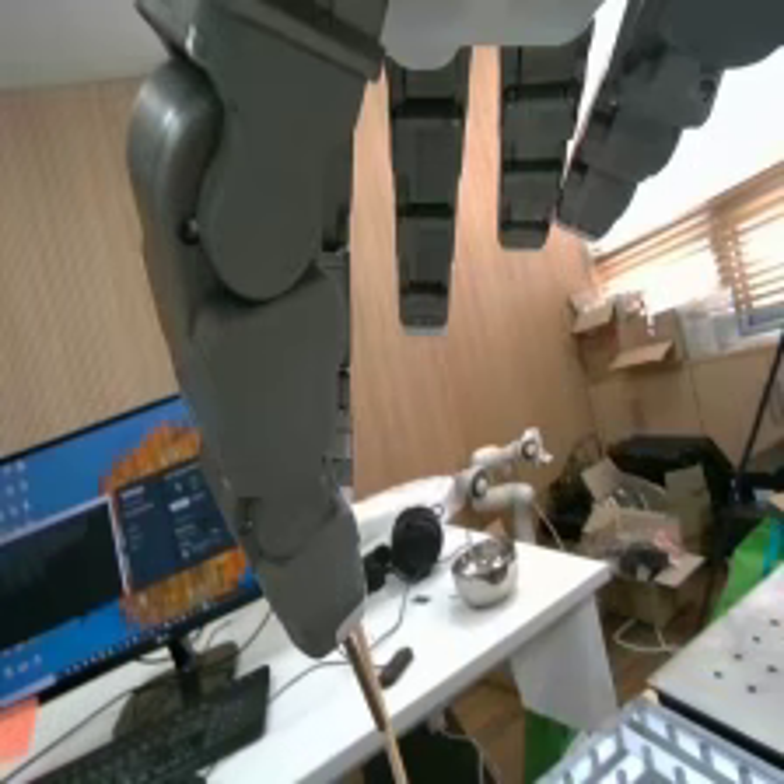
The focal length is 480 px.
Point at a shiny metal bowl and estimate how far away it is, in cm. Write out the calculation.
Location: (484, 572)
Edge pixels: (455, 583), (515, 563)
Size in the image = √((515 - 455)² + (583 - 563)²) = 63 px
Actual size ≈ 9.9 cm
Distance = focal length × actual size / size in the image = 480 × 9.9 / 63 = 75.4 cm
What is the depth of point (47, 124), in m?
2.338
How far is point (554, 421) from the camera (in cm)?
326.9
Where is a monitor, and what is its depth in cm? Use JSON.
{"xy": [117, 544], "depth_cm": 85.2}
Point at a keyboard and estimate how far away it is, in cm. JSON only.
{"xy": [173, 750], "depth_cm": 66.7}
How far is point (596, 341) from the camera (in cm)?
326.5
